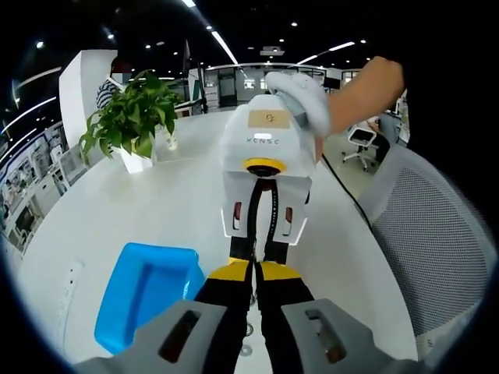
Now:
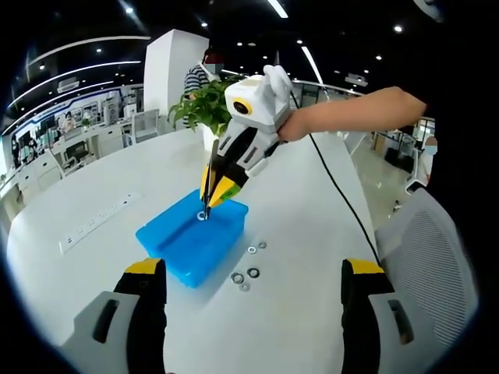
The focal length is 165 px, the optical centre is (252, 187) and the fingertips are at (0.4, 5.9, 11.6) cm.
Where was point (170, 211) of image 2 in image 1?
[114, 280]
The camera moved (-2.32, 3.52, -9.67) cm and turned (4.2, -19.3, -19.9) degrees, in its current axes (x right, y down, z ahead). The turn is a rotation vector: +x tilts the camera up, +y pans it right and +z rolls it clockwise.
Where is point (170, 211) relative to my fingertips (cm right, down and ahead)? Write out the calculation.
Same point in image 1: (114, 280)
Lens distortion: too large to triangulate
Depth ≈ 26.6 cm
Right of the camera ≈ -14.7 cm
Down from the camera ≈ 4.3 cm
Offset = (right, down, depth) − fingertips = (-14.7, 4.3, 26.6) − (0.4, 5.9, 11.6) = (-15.1, -1.6, 15.0) cm
Between the fingers? no
